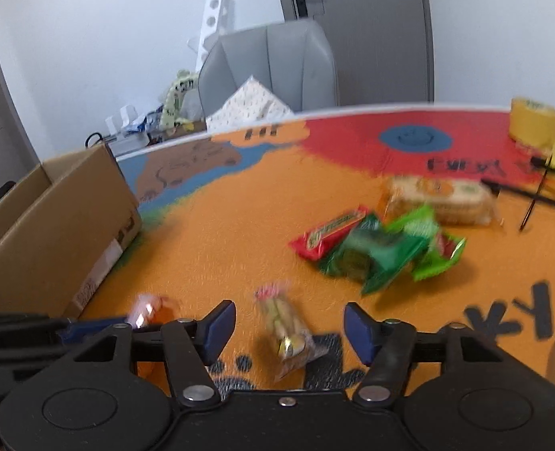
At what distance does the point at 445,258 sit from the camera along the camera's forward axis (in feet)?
0.536

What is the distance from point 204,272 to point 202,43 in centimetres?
174.2

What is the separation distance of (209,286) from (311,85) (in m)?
0.823

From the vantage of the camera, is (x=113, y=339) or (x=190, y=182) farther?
(x=190, y=182)

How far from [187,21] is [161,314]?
1954 millimetres

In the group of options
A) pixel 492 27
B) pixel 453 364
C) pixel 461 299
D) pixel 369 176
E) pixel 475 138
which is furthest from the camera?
pixel 492 27

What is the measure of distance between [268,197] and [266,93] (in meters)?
0.729

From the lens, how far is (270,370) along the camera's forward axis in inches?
6.15

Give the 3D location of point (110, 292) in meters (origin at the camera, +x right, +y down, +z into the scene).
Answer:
(-0.150, 0.058, 0.233)

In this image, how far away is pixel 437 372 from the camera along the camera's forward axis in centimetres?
12.4

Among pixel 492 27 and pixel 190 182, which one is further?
pixel 492 27

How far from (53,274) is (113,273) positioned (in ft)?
0.241

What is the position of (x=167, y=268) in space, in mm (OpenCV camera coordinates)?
(-94, 36, 243)

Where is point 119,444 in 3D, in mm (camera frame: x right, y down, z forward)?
(-28, 38, 36)

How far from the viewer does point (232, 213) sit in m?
0.285

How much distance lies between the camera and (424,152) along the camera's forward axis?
0.306 metres

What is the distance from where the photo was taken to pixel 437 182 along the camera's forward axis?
8.56 inches

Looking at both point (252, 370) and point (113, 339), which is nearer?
point (113, 339)

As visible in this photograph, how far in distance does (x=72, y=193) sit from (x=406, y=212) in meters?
0.268

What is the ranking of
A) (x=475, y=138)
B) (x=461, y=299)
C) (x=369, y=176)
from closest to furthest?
(x=461, y=299) < (x=369, y=176) < (x=475, y=138)

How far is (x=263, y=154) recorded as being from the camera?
1.227 feet

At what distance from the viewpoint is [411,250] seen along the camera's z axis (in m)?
0.164

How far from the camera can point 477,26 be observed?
84.9 cm
